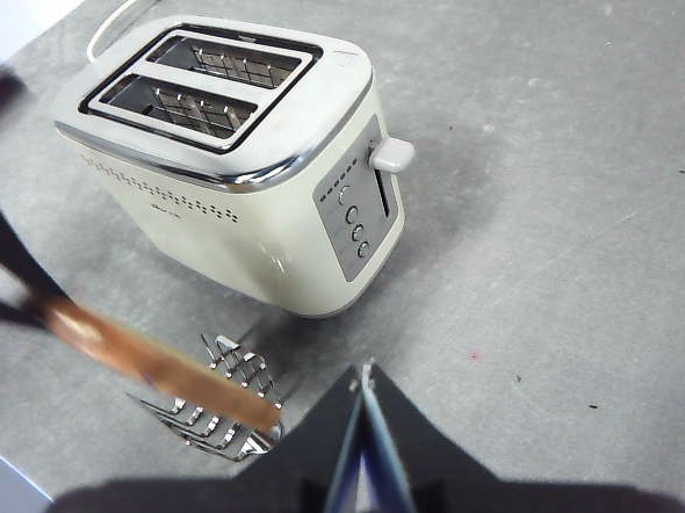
[request] So if I just push forward from here, do I pass within 3.9cm of the lever seen at (x=391, y=153)?
[reply] yes
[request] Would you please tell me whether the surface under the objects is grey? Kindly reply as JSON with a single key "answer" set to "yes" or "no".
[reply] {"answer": "yes"}
[request] I want to point straight at the toaster seen at (x=250, y=175). In my camera view, up or down? Answer in a sentence.
[reply] Judging by the wrist camera, the tool tip reaches alignment with the toaster seen at (x=250, y=175) by moving up.
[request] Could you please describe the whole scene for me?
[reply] A cream two-slot toaster with a metallic top stands on a grey, slightly marked surface. In front of it is a shiny metal object made of curved wires, partly hidden by a blurry brown and dark shape. Dark gripper parts show along the bottom edge.
[request] Estimate the left/right move needed to align the gripper with the toaster seen at (x=250, y=175). Measure in centimeters. Answer in a sentence.
[reply] The lateral move that lines the hand up with the toaster seen at (x=250, y=175) is 6.9cm left.
[request] how far left-right is the point seen at (x=230, y=436) relative to the hand
Measure in centimeters. Answer in a sentence.
[reply] Compared with the fingertips, the point seen at (x=230, y=436) sits off to the side by 10.4cm left.
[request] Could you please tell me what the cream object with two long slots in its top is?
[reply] It is a toaster.
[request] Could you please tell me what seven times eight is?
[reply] Seven times eight is fifty-six.
